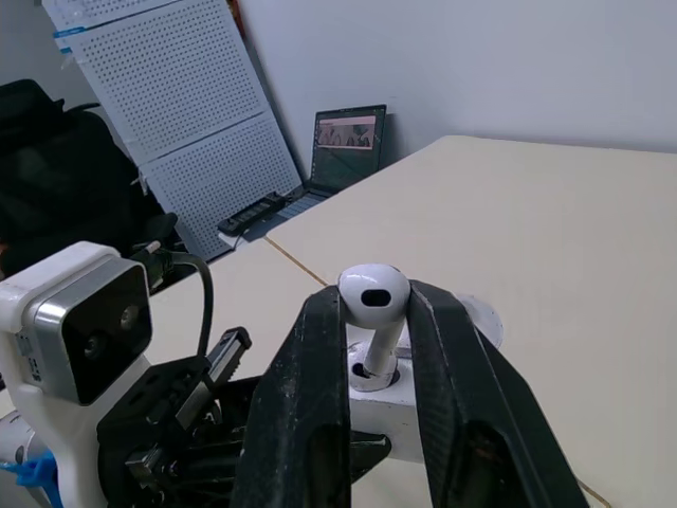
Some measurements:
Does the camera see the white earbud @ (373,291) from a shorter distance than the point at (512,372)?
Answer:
nope
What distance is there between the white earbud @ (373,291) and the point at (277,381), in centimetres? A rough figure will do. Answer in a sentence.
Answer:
The distance of the white earbud @ (373,291) from the point at (277,381) is about 3 cm.
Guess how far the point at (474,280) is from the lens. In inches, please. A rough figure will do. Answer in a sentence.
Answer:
The z-distance from the camera to the point at (474,280) is 16 in.
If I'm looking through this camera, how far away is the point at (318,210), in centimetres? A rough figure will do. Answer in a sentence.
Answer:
The distance from the camera to the point at (318,210) is 71 cm.
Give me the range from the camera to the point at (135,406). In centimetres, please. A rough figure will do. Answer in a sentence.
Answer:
From where the picture was taken, the point at (135,406) is about 15 cm away.
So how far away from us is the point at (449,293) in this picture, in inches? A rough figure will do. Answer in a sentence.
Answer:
From the viewpoint of this photo, the point at (449,293) is 4 in away.
